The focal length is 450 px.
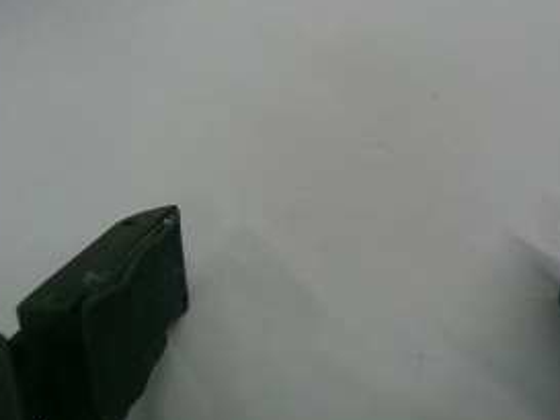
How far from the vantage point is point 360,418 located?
89 millimetres

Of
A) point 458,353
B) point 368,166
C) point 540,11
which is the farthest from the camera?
point 540,11

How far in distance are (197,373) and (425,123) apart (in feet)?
0.281

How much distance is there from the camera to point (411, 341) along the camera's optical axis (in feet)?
0.311

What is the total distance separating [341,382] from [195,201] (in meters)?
0.056

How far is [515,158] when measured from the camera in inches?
4.43

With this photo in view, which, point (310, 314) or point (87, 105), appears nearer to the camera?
point (310, 314)

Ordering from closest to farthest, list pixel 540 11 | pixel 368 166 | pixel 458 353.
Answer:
pixel 458 353 → pixel 368 166 → pixel 540 11

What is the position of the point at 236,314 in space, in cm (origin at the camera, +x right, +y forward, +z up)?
(-0.9, 10.2, -2.3)

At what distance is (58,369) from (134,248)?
20mm

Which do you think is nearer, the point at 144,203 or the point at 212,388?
the point at 212,388

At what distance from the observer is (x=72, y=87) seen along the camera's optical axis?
0.139m

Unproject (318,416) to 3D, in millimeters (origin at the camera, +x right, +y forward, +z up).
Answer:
(8, 90, -42)

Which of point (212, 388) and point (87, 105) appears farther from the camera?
point (87, 105)

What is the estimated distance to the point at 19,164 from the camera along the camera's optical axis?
128 mm

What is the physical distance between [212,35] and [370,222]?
0.081 metres

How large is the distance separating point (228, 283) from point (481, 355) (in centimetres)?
5.8

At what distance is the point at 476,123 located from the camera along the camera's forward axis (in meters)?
0.119

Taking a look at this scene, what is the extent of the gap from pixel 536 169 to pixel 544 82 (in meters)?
0.032

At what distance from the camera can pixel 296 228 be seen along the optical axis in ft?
0.362

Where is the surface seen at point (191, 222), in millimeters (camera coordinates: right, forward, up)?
(-21, 114, -3)

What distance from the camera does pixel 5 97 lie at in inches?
5.48

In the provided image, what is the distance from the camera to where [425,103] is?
4.87 inches
